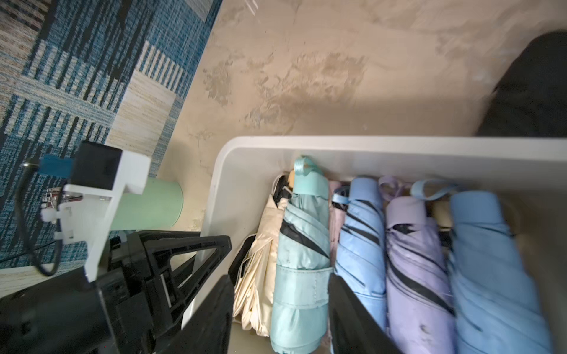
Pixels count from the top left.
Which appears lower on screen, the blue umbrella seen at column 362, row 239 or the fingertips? The fingertips
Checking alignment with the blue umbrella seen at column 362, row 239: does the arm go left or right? right
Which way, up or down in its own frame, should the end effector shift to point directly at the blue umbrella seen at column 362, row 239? down
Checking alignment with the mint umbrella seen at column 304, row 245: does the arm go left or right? right
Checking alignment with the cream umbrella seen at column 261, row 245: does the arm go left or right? left
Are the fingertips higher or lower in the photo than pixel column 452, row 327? Higher
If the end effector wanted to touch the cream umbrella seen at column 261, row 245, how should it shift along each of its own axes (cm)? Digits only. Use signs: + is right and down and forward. [-2.3, 8.4, 11.1]
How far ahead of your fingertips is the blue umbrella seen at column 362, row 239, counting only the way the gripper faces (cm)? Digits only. 8.0
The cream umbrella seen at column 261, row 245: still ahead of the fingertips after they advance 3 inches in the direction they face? Yes
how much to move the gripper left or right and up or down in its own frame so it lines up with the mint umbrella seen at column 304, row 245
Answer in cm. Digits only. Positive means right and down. [2.2, 5.2]
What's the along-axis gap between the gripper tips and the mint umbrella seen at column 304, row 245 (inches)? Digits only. 3.1
